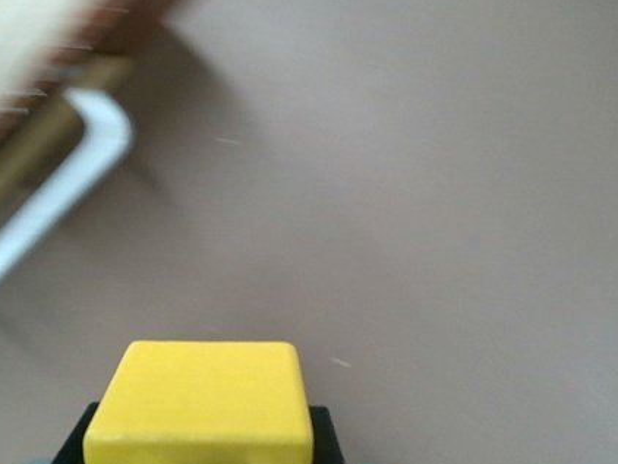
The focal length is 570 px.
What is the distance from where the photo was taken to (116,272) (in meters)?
0.434

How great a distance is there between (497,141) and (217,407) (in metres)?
0.355

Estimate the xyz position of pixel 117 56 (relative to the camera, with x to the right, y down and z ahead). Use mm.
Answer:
(-101, -93, 291)

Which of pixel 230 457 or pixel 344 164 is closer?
pixel 230 457

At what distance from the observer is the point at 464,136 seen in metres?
0.430

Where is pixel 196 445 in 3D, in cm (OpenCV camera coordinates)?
(-2.4, 4.6, 12.0)

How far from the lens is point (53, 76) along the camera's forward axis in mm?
249

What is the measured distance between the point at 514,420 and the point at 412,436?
0.256 feet

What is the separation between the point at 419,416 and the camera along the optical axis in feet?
1.465

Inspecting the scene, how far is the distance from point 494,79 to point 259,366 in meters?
0.343

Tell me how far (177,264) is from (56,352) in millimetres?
124

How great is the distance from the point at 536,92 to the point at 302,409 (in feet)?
1.203

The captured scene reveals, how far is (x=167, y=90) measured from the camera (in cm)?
42.3

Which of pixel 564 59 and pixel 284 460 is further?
pixel 564 59

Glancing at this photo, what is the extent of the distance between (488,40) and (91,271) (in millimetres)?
346

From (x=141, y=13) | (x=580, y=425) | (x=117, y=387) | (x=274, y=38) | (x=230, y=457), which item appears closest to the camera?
(x=230, y=457)

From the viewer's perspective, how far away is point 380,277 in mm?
438

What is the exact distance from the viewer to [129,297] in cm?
43.6

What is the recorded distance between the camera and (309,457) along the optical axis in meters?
0.123

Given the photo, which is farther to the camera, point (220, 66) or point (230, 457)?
point (220, 66)

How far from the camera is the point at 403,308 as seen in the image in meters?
0.440

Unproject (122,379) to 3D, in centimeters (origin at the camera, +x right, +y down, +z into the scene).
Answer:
(-5.0, 3.9, 14.6)

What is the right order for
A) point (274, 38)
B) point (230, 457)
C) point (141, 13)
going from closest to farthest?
point (230, 457) → point (141, 13) → point (274, 38)
